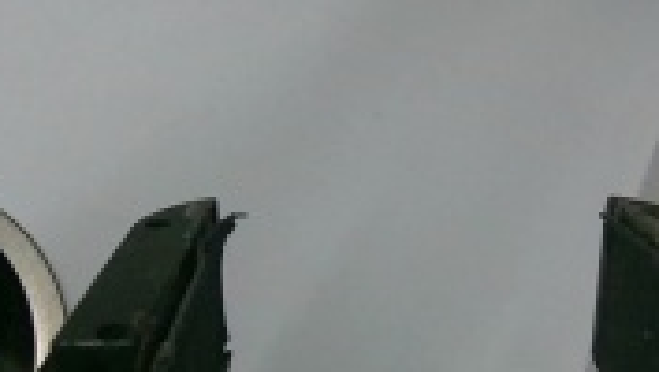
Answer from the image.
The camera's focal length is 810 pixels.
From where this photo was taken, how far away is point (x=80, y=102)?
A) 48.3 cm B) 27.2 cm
B
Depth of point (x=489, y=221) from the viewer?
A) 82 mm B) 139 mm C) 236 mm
C
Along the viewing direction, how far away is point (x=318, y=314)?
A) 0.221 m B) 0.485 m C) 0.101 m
A
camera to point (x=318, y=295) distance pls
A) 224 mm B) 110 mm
A
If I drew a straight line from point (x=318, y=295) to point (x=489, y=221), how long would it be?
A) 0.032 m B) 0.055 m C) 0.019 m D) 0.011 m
B
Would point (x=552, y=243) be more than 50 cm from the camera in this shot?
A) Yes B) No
B
